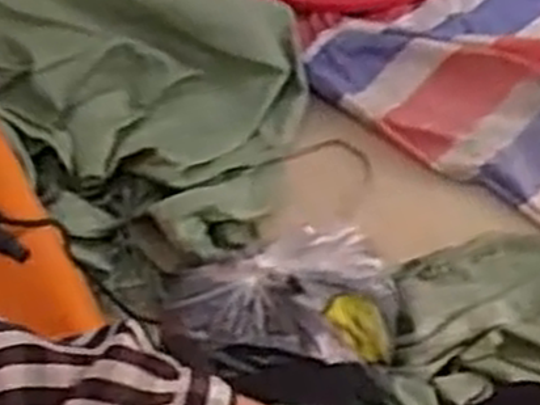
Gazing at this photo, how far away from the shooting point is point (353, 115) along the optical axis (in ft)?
3.98

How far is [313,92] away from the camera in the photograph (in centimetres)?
123.5

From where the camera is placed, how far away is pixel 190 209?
3.510ft

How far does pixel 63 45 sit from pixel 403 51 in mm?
403

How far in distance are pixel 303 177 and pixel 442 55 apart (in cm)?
23.8

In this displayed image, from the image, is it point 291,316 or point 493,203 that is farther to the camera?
point 493,203

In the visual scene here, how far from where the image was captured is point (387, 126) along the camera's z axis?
1.20m

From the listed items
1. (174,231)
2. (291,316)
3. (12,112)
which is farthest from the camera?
(12,112)

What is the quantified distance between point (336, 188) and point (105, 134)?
27.0 cm

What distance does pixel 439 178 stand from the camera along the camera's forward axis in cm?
116.4

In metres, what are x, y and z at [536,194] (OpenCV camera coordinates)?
(0.292, -0.008, 1.129)

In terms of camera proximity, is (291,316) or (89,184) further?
(89,184)

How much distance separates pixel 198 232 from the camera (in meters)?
1.05

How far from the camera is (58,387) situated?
16.00 inches

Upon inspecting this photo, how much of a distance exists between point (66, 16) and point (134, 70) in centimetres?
10.9

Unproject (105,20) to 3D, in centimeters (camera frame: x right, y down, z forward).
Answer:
(-19.5, -21.6, 123.1)

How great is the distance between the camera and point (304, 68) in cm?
124.4

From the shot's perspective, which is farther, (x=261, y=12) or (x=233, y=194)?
(x=261, y=12)

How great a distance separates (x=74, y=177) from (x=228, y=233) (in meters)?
0.17

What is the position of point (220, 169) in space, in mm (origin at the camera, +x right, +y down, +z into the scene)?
(-54, -36, 1153)

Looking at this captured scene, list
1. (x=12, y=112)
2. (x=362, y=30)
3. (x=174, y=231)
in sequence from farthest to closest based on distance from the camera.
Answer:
(x=362, y=30)
(x=12, y=112)
(x=174, y=231)

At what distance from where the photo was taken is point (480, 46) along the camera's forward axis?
4.032 feet

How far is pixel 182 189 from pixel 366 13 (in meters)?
0.41
